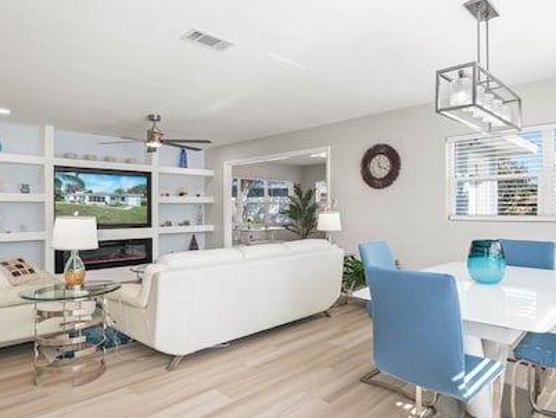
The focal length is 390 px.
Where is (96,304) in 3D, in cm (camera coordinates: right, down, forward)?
(-187, 99, 406)

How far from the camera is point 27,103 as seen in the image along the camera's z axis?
465 cm

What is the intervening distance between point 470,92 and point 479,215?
8.23ft

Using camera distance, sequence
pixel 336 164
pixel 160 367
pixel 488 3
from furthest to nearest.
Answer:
pixel 336 164 > pixel 160 367 > pixel 488 3

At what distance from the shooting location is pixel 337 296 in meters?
4.44

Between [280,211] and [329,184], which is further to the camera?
[280,211]

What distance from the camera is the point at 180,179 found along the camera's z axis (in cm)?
793

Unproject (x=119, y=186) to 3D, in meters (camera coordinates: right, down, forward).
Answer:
(-2.74, -0.39, 6.81)

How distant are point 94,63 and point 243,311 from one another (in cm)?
252

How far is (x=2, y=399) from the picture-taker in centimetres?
258

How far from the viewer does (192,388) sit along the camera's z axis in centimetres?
272

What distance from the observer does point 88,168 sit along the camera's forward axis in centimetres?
644

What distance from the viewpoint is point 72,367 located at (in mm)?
3101

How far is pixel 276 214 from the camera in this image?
1019 centimetres

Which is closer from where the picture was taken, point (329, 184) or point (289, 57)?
point (289, 57)

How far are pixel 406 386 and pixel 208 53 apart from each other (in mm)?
2962

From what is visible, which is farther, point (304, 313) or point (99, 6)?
point (304, 313)

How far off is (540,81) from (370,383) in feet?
11.0

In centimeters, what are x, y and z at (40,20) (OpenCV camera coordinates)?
(-159, -126, 262)

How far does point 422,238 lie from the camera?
4698 millimetres

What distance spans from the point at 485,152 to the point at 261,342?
315 cm

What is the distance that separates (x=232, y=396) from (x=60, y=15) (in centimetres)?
274

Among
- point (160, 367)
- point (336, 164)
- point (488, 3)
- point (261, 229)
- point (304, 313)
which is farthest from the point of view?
point (261, 229)
